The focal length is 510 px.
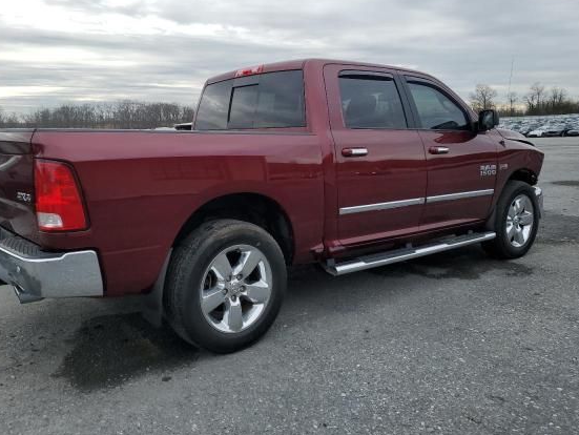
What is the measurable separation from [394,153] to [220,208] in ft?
4.90

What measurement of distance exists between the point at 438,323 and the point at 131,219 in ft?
7.43

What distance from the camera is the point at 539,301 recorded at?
4.09 meters

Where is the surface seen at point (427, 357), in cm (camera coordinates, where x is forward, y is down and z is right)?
(312, 85, 83)

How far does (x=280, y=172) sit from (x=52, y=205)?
4.62 feet

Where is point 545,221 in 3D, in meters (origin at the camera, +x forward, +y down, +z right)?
(7.43, 0.05, 3.70)

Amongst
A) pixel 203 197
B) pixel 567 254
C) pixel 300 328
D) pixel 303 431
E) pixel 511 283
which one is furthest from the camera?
pixel 567 254

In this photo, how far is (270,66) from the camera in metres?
4.04

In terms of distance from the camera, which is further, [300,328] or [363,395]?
[300,328]

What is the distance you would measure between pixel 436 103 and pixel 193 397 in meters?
3.35

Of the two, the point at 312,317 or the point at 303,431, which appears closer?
the point at 303,431

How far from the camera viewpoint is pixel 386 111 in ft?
13.6

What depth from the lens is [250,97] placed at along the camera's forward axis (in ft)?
13.8

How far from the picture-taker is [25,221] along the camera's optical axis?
108 inches

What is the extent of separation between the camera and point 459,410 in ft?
8.42

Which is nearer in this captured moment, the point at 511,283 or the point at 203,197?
the point at 203,197

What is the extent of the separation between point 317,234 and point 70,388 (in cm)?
184

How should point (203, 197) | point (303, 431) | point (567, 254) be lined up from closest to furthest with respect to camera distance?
1. point (303, 431)
2. point (203, 197)
3. point (567, 254)

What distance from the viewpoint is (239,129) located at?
4265 mm

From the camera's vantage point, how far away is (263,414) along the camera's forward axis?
2.54 m

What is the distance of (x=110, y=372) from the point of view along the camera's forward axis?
2.95m

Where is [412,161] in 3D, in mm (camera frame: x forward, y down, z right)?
(4125, -457, 995)

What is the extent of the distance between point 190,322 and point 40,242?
0.93 m
